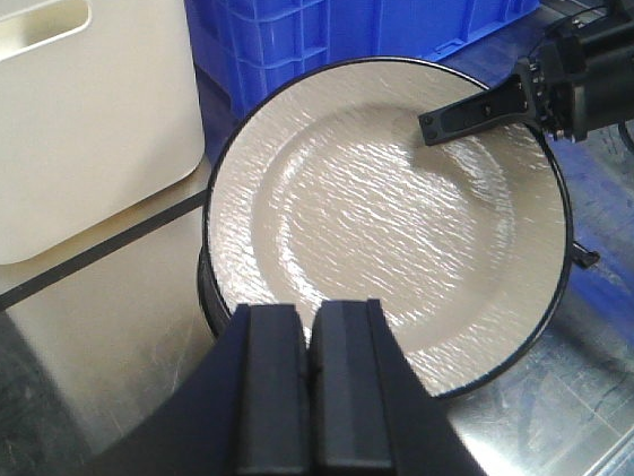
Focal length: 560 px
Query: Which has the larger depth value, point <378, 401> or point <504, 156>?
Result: Point <504, 156>.
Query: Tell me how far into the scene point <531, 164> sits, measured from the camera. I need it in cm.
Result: Roughly 35.7 cm.
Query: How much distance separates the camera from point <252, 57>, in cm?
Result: Roughly 47.5 cm.
